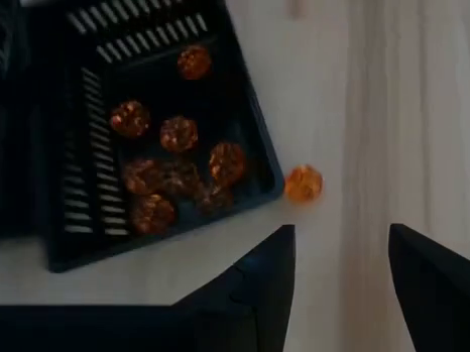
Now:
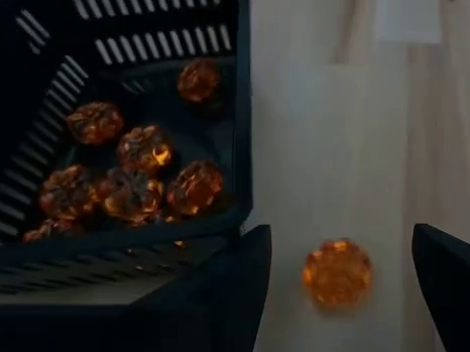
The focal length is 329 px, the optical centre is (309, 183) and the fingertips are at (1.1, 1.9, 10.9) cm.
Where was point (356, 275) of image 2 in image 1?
[313, 187]
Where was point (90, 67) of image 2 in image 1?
[97, 70]
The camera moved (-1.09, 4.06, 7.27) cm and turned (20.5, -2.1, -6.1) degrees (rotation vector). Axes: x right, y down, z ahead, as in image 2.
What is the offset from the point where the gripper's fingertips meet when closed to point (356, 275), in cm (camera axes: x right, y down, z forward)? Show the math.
Match in image 1: (313, 187)
Lens distortion: small
Corrected for the turn = (313, 187) rotated by (-20.5, 2.1, 6.1) degrees = (319, 312)
Shift in x = 319 - 356 = -37 px
Pixels from centre = 319 - 309 = 10 px
Depth = (focal length * move right - pixels from centre * move ahead) / shift = (329 * (-1.09) - 10 * 7.27) / (-37) = (-358.61 - 72.7) / (-37) = -431.31 / (-37) = 11.7 cm
Right of the camera = (x - centre x) * depth / focal length = (356 - 309) * 11.7 / 329 = 1.7 cm
Down from the camera = (y - centre y) * depth / focal length = (275 - 183) * 11.7 / 329 = 3.3 cm
Offset = (right, down, depth) - fingertips = (1.7, 3.3, 11.7) - (1.1, 1.9, 10.9) = (0.6, 1.4, 0.8) cm
Would closing now pinch that exact spot? maybe
